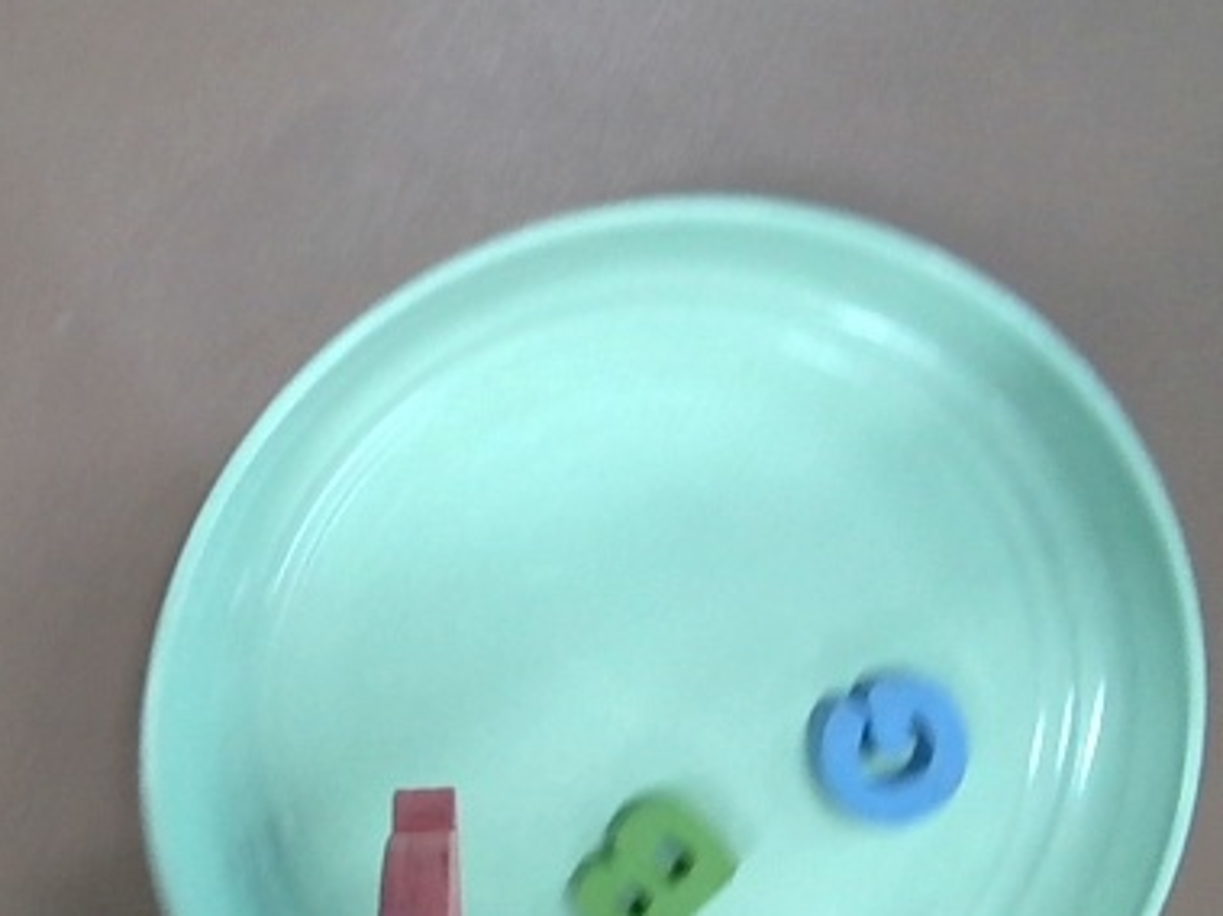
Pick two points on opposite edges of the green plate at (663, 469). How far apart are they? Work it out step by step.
Real size: about 19.3 cm
Opposite edges: (183, 564), (1198, 755)
Size in pixels = sqrt((1198 - 183)^2 + (755 - 564)^2) = 1033 px
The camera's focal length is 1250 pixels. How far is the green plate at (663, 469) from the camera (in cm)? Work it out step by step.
Distance = focal length * real size / size in pixels = 1250 * 19.3 / 1033 = 23.4 cm
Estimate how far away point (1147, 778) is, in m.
0.24
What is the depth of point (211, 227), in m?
0.23
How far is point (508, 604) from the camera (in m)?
0.24
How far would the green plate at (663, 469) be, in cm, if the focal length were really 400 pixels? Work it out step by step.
Distance = focal length * real size / size in pixels = 400 * 19.3 / 1033 = 7.5 cm
